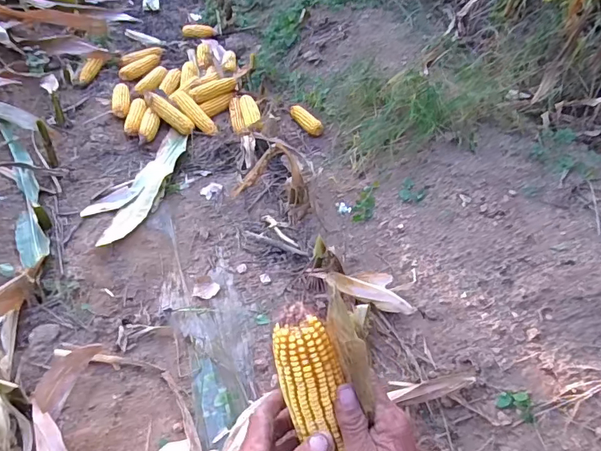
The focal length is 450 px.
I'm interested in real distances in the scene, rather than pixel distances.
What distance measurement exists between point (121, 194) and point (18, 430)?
0.657 meters

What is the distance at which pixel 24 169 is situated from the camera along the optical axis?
1.290 m

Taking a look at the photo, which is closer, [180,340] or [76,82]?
[180,340]

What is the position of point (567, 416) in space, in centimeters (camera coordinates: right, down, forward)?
(49.3, 35.3, 85.9)

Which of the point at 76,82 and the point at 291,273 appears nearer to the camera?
the point at 291,273

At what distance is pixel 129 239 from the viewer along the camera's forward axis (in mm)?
1178

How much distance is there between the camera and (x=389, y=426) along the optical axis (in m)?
0.378

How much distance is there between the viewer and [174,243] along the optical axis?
3.948ft

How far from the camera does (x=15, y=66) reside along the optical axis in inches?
60.64

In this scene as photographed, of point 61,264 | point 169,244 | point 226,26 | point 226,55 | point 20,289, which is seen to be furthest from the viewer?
point 226,26

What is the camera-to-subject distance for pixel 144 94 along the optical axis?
1.537m

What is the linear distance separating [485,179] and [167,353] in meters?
0.930

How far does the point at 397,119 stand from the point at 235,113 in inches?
22.40

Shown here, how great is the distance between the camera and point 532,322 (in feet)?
3.209

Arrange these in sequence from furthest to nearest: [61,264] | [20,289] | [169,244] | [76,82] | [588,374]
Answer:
[76,82] > [169,244] > [61,264] > [20,289] > [588,374]

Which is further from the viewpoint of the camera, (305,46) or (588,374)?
(305,46)

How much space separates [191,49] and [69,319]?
1353 mm

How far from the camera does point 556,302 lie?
3.201ft

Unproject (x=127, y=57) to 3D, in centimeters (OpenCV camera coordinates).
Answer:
(-71.2, -69.0, 183.4)

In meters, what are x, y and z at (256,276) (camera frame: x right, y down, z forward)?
(-0.112, 0.129, 1.136)

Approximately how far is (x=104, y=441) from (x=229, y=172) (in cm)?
80.9

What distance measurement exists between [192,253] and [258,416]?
83.5 cm

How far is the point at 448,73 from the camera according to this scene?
61.26 inches
